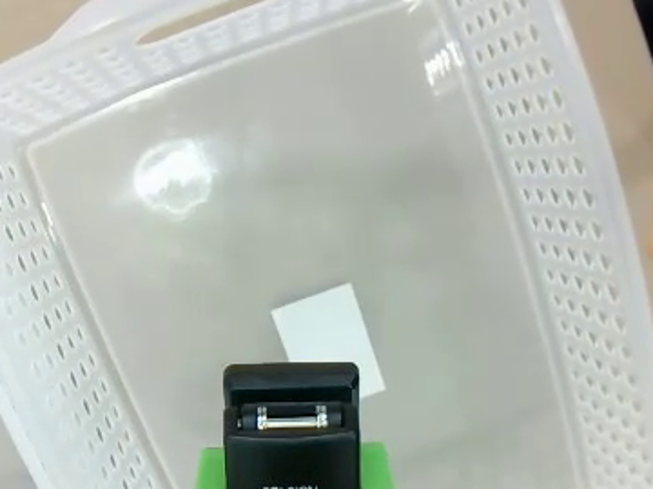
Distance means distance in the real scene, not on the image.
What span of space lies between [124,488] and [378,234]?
14.5 centimetres

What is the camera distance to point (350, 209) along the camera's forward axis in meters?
0.27

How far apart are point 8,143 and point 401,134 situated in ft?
0.53

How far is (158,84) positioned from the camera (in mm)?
257

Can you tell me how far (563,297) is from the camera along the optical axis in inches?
10.47

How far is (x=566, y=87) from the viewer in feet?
0.68

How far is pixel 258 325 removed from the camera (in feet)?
0.90

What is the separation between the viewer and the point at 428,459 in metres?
0.29

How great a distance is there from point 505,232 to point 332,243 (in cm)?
7.5

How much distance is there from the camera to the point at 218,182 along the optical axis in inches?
10.43

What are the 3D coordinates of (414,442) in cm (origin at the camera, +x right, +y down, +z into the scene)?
(4.0, 8.9, 28.6)

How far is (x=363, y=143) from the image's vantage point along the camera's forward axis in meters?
0.27

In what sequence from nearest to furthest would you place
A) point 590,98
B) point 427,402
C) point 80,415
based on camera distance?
point 590,98 → point 80,415 → point 427,402

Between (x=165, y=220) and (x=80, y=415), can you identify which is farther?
(x=165, y=220)

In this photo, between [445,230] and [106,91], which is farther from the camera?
[445,230]

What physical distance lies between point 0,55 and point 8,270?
103 mm

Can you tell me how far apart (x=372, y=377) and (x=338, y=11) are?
0.508 feet

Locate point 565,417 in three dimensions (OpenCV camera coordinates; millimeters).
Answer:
(114, 80, 291)

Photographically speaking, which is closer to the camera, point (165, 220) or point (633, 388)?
point (633, 388)

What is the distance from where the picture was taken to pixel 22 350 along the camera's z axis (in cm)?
20.2

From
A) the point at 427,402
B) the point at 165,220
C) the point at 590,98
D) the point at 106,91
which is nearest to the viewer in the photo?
the point at 590,98

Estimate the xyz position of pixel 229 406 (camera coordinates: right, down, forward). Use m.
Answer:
(-0.019, 0.032, 0.128)
